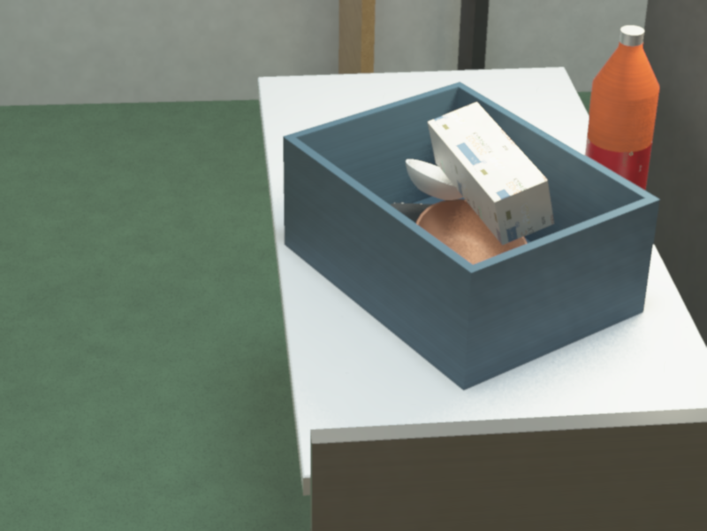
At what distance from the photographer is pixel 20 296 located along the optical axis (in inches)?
136.88

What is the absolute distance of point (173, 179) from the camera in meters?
3.942

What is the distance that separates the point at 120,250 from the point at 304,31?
95.0cm

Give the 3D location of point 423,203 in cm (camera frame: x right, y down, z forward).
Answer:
(10.2, -9.0, 219.6)

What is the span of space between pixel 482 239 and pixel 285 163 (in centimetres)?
28.7

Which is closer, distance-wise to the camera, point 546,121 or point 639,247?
point 639,247

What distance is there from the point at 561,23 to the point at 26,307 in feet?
5.777

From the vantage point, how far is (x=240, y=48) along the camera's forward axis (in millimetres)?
4245

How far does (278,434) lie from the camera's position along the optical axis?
10.071 feet

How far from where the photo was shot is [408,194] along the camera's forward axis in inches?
85.88

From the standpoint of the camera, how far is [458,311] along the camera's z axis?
70.18 inches

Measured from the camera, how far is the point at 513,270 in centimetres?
177.8

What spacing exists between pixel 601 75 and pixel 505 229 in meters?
0.273

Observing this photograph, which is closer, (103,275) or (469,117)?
(469,117)

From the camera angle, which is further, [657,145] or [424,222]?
[657,145]

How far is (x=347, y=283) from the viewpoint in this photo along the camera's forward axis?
6.509 feet

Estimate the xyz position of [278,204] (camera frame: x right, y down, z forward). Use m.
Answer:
(-0.108, -0.088, 2.192)

